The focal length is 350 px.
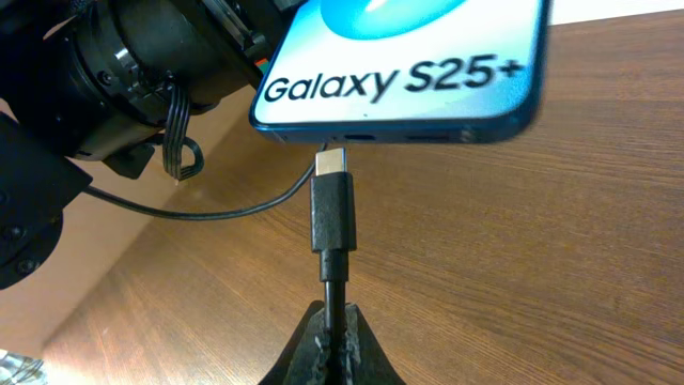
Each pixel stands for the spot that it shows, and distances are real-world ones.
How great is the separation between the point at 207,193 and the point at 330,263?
0.636m

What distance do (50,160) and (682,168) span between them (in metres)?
0.433

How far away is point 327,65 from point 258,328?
38.4 cm

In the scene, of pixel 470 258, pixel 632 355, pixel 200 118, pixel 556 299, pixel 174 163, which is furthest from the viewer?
pixel 200 118

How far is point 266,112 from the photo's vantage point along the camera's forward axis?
99 mm

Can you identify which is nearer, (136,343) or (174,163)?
(174,163)

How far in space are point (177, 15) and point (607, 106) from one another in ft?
1.371

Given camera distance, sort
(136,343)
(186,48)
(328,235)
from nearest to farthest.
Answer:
(328,235) < (186,48) < (136,343)

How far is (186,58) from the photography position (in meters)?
0.130

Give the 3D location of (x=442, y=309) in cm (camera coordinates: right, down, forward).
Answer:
(9.6, 10.8, 31.8)

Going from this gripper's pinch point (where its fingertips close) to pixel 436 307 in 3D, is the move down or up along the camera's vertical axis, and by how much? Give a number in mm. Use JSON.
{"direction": "down", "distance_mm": 73}

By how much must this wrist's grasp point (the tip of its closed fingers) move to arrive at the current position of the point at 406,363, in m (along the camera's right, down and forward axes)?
(0.060, 0.117, 0.211)

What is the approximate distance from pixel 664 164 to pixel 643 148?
0.077 ft

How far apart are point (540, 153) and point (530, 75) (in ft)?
1.147

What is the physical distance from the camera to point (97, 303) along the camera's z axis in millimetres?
629

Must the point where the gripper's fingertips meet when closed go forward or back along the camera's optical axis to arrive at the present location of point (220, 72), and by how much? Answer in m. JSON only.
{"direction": "forward", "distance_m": 0.041}

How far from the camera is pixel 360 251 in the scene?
0.406 meters

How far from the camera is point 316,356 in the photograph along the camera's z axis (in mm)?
64

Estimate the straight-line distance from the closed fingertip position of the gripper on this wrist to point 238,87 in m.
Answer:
0.103

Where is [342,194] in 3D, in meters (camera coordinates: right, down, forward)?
(0.001, 0.001, 0.094)

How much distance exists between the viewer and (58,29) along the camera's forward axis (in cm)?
14.5

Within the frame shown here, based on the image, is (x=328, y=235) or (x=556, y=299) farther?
(x=556, y=299)

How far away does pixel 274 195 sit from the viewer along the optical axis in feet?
1.843

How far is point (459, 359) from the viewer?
0.939 feet

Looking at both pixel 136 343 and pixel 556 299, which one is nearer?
pixel 556 299

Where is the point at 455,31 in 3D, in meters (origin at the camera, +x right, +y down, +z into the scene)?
(0.027, -0.037, 0.079)

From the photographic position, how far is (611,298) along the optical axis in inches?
10.26
